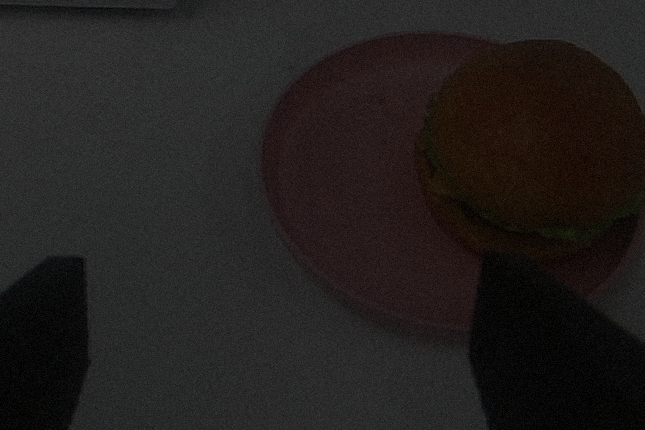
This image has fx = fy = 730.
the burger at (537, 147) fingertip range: 242 millimetres
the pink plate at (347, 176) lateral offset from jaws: 47 millimetres to the right
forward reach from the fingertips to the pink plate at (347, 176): 296 millimetres
